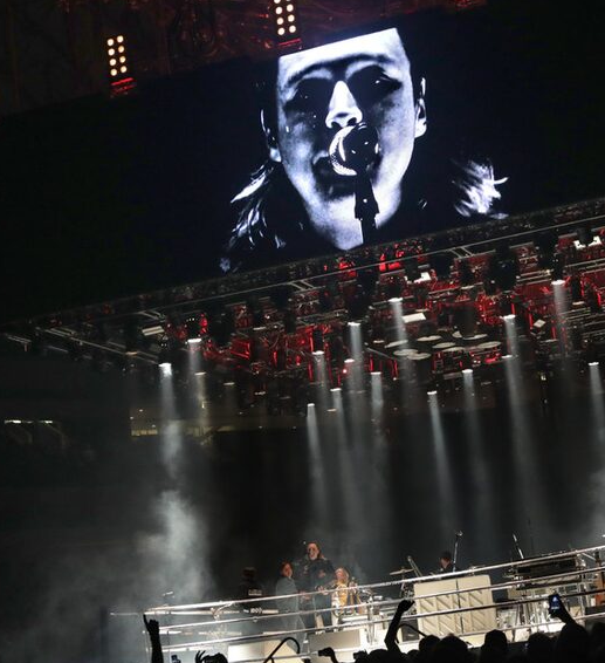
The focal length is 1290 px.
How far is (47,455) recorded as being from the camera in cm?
2356

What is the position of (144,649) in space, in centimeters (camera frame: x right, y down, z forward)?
(-186, 373, 1504)

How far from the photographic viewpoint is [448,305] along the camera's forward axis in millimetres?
14821

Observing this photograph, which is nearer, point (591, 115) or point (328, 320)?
point (591, 115)

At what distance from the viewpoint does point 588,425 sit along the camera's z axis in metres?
20.6

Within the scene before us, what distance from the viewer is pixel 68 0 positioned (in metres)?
14.5

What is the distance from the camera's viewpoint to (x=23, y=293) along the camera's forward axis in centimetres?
1316

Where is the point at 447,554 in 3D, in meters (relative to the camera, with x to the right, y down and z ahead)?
(1.82, 2.80, 15.98)

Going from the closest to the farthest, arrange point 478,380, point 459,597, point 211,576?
1. point 459,597
2. point 478,380
3. point 211,576

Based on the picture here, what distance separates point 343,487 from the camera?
22.2 m

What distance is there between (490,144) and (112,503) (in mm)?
13812

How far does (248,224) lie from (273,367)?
15.3 ft

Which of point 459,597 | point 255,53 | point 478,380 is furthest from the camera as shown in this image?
point 478,380

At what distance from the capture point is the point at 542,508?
20.9 m

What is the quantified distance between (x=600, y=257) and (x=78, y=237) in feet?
17.3

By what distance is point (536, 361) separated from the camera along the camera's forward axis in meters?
17.6

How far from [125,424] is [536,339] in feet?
32.1

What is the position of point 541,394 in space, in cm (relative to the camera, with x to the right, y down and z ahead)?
(391, 102, 2090)

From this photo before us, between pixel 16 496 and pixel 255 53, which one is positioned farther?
pixel 16 496

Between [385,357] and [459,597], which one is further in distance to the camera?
[385,357]

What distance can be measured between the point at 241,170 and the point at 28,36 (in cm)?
777

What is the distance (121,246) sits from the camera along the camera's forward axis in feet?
41.7

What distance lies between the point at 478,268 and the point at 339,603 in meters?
4.92
